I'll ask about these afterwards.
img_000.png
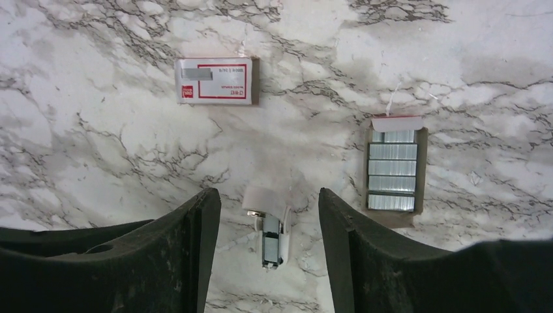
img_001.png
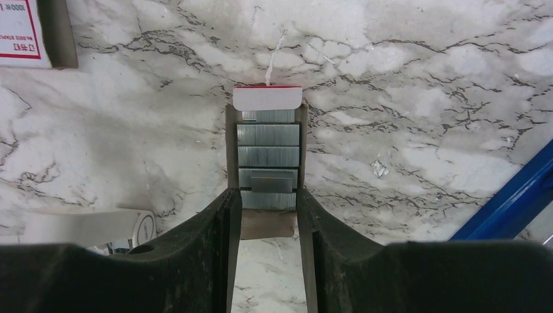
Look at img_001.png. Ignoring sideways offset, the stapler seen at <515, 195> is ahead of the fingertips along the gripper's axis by 0.6 centimeters.
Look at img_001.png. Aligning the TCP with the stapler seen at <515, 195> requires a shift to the right.
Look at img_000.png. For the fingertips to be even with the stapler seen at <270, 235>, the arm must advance 2.3 centimeters.
